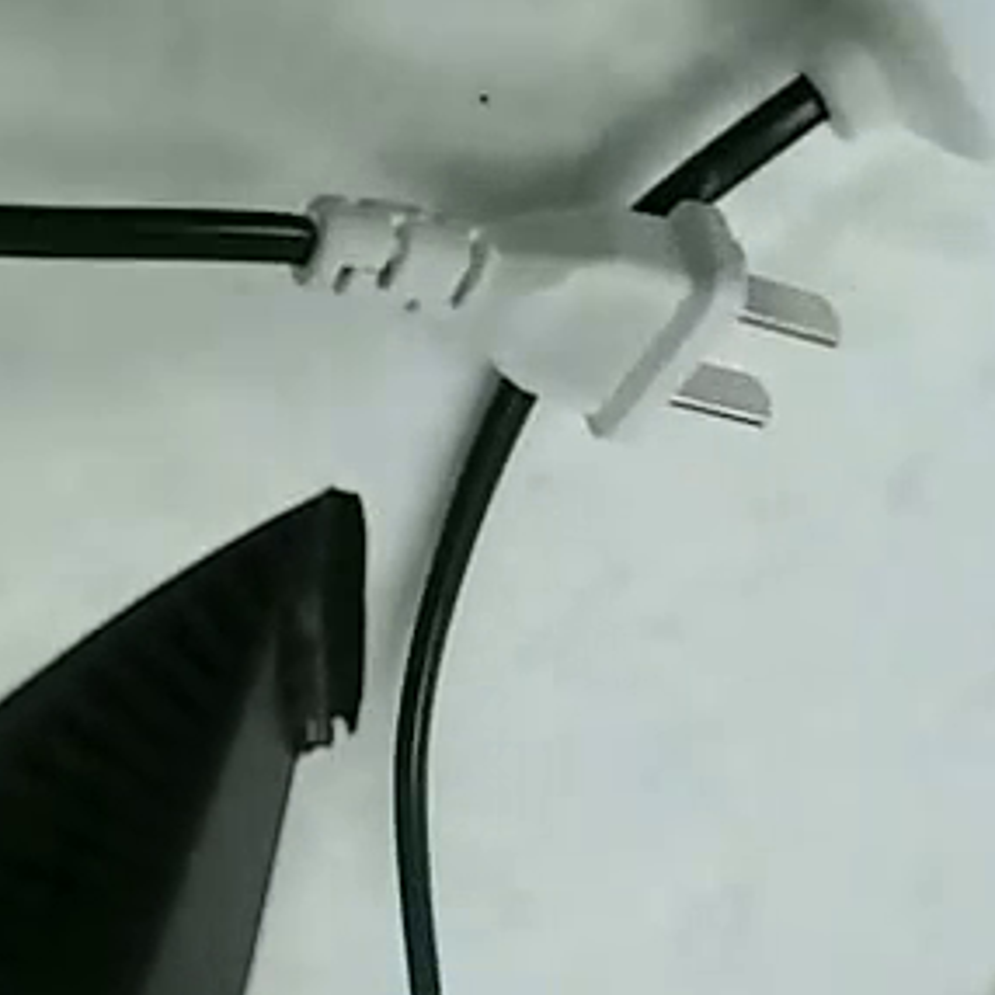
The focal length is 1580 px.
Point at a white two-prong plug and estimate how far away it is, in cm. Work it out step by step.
Location: (607, 314)
Endpoints: (568, 404), (572, 209)
Apparent size = √((572 − 568)² + (404 − 209)²) = 195 px
Physical size ≈ 1.9 cm
Depth = focal length × physical size / apparent size = 1580 × 1.9 / 195 = 15.4 cm
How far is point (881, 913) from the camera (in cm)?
20.0
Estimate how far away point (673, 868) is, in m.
0.191
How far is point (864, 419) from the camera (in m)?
0.177
